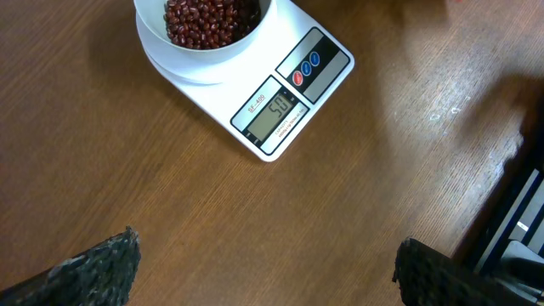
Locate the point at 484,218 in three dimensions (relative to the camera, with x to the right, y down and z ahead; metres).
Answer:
(0.236, 0.073, 0.304)

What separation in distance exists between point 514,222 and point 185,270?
349mm

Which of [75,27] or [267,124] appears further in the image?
[75,27]

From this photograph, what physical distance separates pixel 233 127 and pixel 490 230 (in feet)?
0.958

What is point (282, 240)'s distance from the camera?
0.292m

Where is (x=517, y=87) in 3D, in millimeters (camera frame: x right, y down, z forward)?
(290, -79, 324)

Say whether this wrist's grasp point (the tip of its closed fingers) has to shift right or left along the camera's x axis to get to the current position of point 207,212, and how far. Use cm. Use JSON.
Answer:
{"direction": "left", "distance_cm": 6.8}

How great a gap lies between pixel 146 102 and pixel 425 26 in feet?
1.110

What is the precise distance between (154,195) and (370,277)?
245mm

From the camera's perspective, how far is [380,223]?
0.978 feet

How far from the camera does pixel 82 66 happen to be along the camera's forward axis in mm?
308

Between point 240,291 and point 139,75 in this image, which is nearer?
point 240,291

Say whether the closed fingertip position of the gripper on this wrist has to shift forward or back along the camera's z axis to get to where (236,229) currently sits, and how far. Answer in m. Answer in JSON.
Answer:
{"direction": "forward", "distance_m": 0.196}

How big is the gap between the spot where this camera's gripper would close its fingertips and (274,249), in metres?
0.206

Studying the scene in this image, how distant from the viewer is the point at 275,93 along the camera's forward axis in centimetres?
29.1

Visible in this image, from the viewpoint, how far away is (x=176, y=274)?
28.4cm

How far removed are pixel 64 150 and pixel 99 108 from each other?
0.058 meters

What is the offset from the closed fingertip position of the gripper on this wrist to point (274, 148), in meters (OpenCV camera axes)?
(0.003, -0.039, 0.192)

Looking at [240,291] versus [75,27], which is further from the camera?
[75,27]

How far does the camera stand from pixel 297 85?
0.966 ft

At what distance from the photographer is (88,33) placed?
31.3 cm

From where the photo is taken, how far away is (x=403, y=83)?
31.9 cm

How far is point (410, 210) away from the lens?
301 millimetres

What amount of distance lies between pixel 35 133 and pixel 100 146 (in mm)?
73

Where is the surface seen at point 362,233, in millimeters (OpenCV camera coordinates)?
(97, 86, 296)
